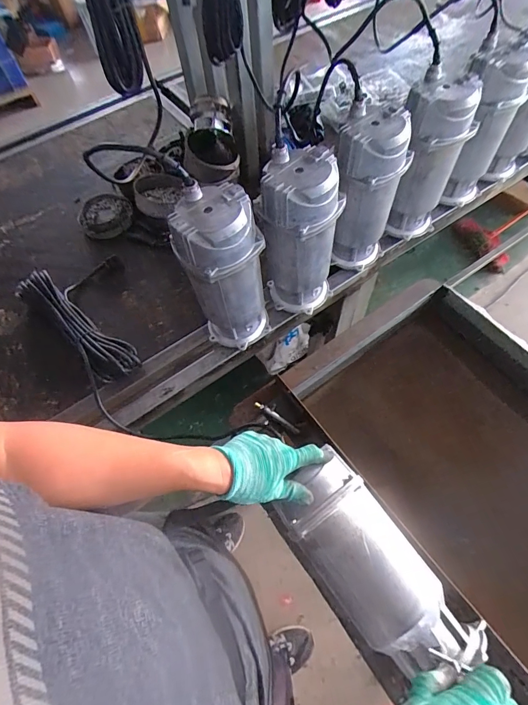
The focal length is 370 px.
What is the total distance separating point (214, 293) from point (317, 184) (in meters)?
0.23

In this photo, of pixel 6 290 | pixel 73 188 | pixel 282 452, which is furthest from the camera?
pixel 73 188

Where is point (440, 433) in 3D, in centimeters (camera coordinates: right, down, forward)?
(42.2, 19.3, 87.4)

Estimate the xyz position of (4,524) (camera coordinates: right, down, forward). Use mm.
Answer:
(-162, 107, 228)

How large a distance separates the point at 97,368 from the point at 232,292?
0.33m

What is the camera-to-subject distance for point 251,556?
130.4 centimetres

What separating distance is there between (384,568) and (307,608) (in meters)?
0.94

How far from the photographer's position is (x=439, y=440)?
87.6cm

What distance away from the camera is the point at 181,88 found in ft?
4.50

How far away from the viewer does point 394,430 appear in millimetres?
910

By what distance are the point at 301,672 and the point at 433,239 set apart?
1950mm

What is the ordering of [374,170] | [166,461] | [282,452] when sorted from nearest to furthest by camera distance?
[166,461], [282,452], [374,170]

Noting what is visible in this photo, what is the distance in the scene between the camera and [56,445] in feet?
1.27

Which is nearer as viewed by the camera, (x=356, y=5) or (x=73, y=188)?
(x=73, y=188)

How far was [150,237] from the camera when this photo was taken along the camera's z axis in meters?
0.97

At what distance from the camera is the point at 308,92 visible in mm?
968

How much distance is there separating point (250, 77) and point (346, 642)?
5.162ft

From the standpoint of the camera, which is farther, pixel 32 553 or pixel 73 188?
pixel 73 188

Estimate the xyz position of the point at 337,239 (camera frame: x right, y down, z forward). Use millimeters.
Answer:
(152, -234, 753)

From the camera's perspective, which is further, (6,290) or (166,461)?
(6,290)

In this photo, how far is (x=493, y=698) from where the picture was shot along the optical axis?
0.32 m

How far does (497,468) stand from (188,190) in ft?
2.79

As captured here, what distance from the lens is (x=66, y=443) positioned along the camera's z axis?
15.46 inches
